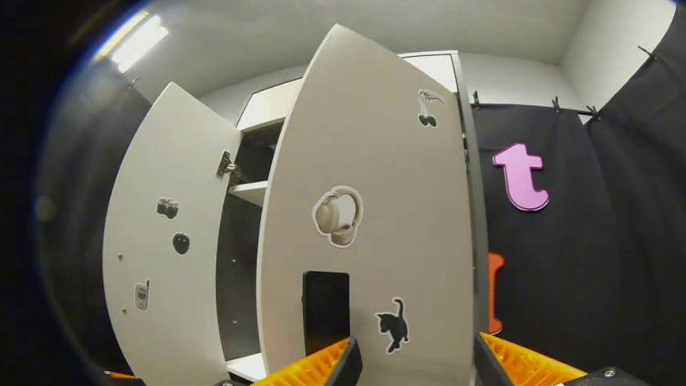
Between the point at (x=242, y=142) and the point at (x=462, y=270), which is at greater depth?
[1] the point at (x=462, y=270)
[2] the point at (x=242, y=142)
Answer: 2
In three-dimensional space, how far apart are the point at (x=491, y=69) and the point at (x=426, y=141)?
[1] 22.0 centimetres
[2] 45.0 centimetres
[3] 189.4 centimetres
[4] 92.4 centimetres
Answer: 3
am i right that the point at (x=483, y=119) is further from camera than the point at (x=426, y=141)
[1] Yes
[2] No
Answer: 1
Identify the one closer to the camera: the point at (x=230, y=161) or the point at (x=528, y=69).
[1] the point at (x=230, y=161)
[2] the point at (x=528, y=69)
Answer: 1
